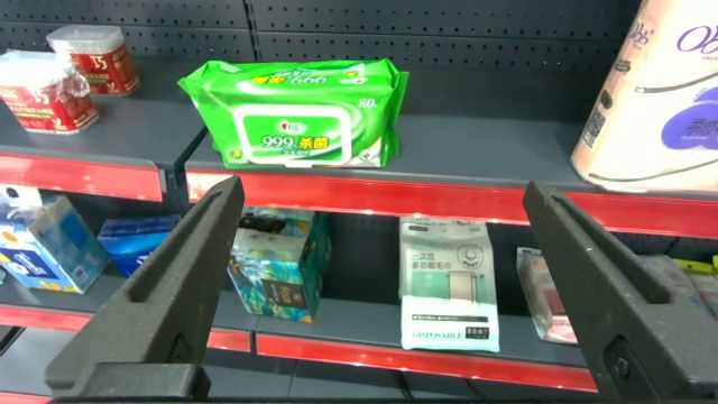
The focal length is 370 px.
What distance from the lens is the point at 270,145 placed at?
371mm

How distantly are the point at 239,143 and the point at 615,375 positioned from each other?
1.162 feet

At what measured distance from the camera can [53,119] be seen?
0.44 meters

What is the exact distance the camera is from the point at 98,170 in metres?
0.42

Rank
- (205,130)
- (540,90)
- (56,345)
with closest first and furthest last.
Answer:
(205,130) < (540,90) < (56,345)

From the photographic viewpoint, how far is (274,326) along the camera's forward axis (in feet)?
2.21

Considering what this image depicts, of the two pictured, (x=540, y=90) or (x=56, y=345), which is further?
(x=56, y=345)

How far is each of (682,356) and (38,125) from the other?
1.974 feet

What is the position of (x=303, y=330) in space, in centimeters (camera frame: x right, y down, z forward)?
(-9.9, 22.1, 67.0)

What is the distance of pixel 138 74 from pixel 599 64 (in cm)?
71.3

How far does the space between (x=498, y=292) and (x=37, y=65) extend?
2.622ft

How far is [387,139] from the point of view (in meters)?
0.39

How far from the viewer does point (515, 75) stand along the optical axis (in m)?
0.58

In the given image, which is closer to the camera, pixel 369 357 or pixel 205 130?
pixel 205 130

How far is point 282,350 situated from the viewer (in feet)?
2.21

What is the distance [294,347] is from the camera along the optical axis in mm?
667

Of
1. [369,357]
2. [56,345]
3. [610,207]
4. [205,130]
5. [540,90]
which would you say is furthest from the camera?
[56,345]

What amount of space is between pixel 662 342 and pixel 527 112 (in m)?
0.49

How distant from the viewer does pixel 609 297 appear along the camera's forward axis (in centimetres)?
8.8

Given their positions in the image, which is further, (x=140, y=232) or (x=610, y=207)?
(x=140, y=232)

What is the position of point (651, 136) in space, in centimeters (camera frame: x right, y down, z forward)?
(27.0, -6.6, 34.2)

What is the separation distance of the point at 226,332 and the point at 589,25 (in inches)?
30.05

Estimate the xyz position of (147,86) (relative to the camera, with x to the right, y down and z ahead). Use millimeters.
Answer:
(-311, -179, 545)
